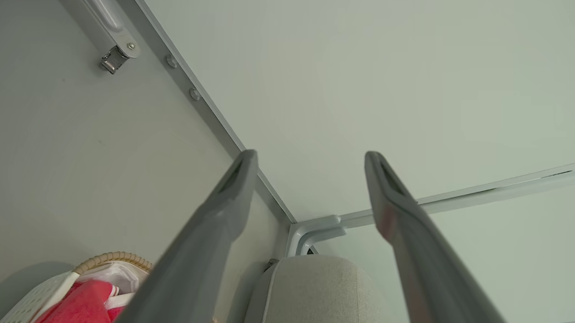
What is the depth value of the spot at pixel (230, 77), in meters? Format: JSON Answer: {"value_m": 0.67}
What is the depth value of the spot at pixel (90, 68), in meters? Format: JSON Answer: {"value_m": 0.46}
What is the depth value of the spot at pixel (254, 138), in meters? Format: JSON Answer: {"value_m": 0.77}
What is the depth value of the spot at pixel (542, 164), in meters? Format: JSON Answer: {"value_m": 0.62}
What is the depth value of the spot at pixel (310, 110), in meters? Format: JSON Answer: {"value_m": 0.69}
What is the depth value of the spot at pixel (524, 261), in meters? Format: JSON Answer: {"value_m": 0.79}
